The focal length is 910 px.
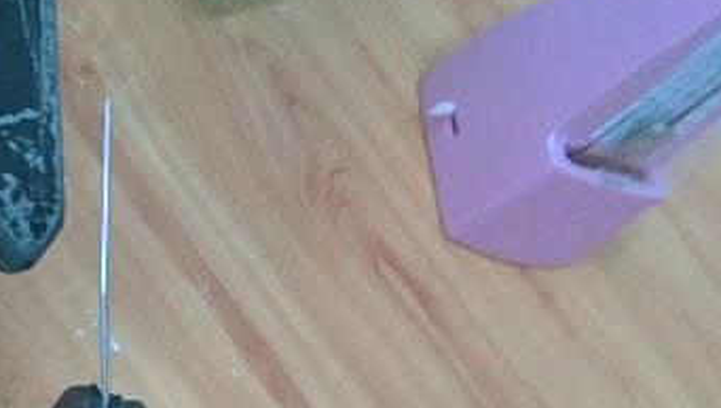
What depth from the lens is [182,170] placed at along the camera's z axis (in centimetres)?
39.4

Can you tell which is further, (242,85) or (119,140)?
(242,85)

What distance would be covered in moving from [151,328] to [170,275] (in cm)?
2.6

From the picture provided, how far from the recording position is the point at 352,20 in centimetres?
51.4

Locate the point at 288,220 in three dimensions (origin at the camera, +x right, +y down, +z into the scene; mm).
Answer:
(-33, 8, 418)

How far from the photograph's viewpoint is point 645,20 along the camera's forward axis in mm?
428

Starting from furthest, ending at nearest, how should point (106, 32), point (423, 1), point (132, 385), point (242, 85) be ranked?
point (423, 1) > point (242, 85) > point (106, 32) > point (132, 385)

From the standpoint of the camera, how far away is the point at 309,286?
408mm

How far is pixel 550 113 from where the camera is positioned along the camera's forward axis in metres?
0.449

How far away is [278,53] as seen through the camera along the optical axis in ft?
1.527

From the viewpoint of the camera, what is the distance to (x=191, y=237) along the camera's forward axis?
0.380m

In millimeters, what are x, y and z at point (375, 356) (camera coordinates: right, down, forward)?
(6, 68, 412)

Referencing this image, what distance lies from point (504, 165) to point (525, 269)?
0.071 metres

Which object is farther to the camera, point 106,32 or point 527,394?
point 527,394

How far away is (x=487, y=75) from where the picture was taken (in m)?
0.485

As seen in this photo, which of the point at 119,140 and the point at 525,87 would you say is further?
the point at 525,87

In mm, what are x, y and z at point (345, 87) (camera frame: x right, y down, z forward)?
(-10, -59, 485)

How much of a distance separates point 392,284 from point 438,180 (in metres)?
0.072

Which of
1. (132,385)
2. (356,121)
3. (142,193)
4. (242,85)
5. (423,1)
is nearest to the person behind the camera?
(132,385)

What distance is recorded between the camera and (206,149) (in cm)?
40.8

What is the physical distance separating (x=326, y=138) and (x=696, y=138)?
164 mm

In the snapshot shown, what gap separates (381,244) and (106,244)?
0.148 metres

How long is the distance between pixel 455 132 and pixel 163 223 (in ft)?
0.578
